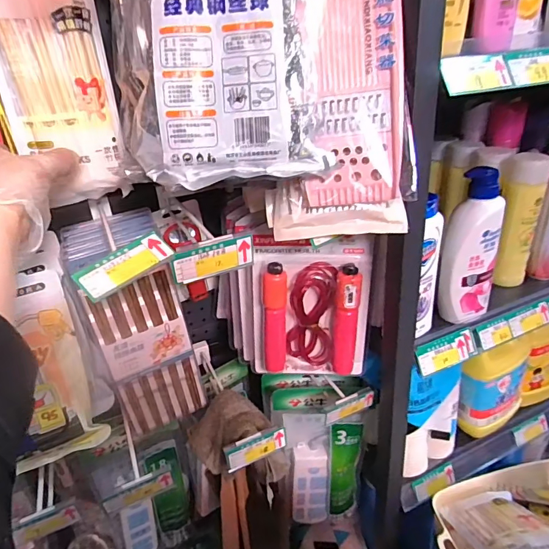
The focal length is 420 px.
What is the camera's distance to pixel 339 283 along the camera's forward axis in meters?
0.56

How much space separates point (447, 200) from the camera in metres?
0.76

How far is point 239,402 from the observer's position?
625 mm

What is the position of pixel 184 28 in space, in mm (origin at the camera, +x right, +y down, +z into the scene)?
(-72, -194, 336)

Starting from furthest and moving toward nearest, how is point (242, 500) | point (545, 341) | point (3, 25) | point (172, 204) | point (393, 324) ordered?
point (545, 341) > point (242, 500) > point (172, 204) > point (393, 324) > point (3, 25)

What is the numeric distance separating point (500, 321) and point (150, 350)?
1.695 ft

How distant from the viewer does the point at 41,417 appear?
0.47 m

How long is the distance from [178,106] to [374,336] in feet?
1.39

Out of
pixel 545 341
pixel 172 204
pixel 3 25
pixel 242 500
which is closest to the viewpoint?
pixel 3 25

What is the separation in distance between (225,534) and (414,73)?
30.94 inches

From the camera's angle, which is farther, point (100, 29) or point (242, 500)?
point (242, 500)

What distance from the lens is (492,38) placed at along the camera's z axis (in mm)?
484

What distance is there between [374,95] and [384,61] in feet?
0.10

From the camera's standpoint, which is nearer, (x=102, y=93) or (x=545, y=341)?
(x=102, y=93)

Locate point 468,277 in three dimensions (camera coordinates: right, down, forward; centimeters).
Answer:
(27.2, 0.7, 59.3)

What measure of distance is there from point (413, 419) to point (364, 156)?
447 millimetres

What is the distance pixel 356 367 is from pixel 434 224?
23.5 centimetres

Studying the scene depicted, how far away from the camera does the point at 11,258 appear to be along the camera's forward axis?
1.039 ft

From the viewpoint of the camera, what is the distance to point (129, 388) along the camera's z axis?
1.877ft

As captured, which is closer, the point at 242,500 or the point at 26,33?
the point at 26,33

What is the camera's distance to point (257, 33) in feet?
1.10

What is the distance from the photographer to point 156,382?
0.59 meters

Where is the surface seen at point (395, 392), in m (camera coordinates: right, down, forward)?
(0.171, 0.168, 0.590)
